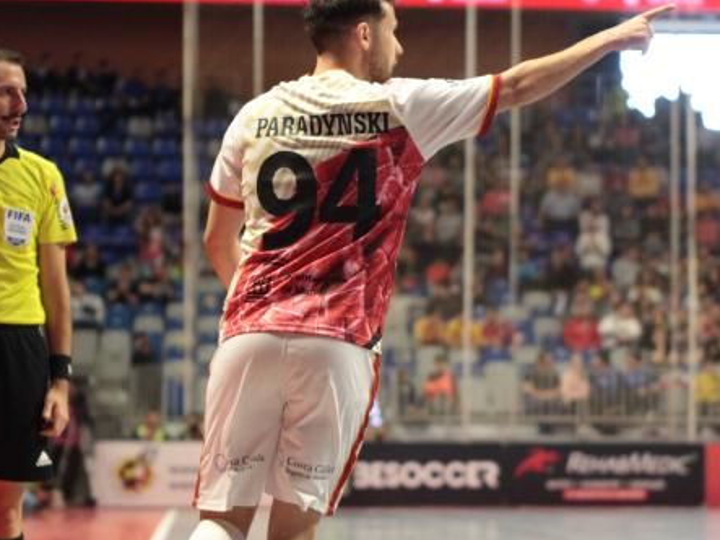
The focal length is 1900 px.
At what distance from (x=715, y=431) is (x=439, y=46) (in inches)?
237

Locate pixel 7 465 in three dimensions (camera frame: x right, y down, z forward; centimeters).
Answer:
(-100, 56, 544)

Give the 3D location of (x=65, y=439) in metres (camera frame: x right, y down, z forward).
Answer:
(-3.08, 1.78, 20.00)

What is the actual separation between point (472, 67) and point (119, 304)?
209 inches

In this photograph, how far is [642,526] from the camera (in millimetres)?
17002

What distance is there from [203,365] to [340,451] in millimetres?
15409

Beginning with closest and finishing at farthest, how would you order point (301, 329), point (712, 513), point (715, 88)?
point (301, 329)
point (712, 513)
point (715, 88)

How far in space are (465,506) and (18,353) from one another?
1606cm

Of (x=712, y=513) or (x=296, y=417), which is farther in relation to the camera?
(x=712, y=513)

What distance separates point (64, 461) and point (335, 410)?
52.2 ft

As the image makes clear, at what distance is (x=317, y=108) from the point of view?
465 cm

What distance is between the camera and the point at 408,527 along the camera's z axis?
16.6 metres

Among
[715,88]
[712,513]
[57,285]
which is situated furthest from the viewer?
[715,88]

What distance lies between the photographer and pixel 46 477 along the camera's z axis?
5.56 m

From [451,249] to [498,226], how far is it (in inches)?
22.8

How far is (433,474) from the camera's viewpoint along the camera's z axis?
21.2m

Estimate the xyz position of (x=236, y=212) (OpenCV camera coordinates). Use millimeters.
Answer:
(-308, -144, 4768)

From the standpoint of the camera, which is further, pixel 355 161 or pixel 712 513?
pixel 712 513

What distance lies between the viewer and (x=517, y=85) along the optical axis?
4.52 meters

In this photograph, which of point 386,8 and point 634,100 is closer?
point 386,8

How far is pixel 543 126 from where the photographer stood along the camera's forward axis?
947 inches

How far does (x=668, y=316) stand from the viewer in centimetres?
2122

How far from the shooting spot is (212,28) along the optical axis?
800 inches
